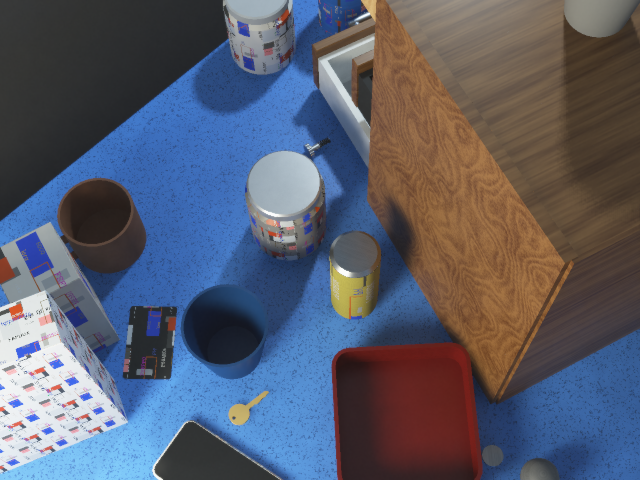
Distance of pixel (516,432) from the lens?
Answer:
41.7 inches
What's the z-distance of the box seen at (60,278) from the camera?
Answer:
37.1 inches
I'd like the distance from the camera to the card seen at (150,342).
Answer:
43.6 inches
